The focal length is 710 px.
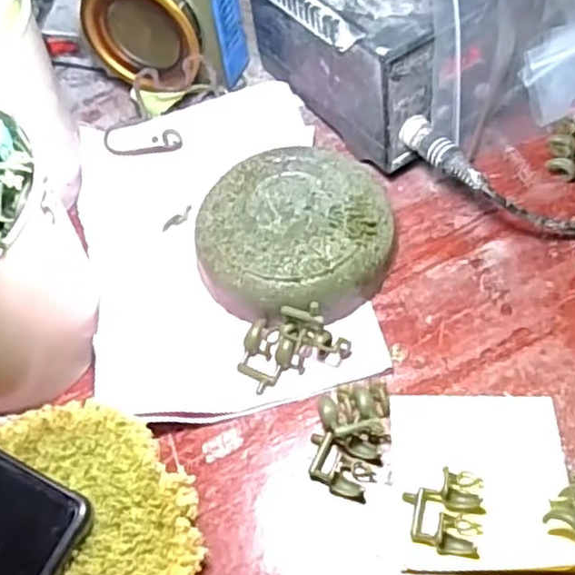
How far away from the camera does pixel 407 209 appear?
411mm

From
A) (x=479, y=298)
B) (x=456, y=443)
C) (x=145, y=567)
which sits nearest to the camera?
(x=145, y=567)

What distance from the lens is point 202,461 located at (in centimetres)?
34.5

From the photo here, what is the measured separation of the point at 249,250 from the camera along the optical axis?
0.363 m

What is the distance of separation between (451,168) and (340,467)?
164 millimetres

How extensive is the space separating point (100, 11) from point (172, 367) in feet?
0.750

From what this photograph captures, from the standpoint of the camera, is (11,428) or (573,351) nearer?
(11,428)

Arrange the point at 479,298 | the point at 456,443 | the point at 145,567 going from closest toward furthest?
the point at 145,567, the point at 456,443, the point at 479,298

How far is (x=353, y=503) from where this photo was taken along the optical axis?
32.6 centimetres

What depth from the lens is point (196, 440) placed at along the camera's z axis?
349 millimetres

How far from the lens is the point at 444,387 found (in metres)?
0.350

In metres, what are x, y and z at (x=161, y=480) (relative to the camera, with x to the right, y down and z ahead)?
(-0.054, 0.083, 0.312)

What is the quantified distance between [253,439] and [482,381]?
115mm

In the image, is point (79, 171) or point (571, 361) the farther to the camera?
point (79, 171)

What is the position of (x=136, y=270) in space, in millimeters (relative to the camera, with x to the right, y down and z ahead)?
(-84, -10, 397)

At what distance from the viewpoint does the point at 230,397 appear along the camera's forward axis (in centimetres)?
35.4

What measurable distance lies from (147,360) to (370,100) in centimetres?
17.9

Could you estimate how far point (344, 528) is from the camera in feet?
1.057

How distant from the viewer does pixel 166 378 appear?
0.355 m

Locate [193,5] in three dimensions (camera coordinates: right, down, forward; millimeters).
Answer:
(-56, -169, 418)

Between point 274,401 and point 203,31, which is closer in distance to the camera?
point 274,401

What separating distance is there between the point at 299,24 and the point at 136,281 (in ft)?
0.572

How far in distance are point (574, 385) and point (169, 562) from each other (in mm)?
202
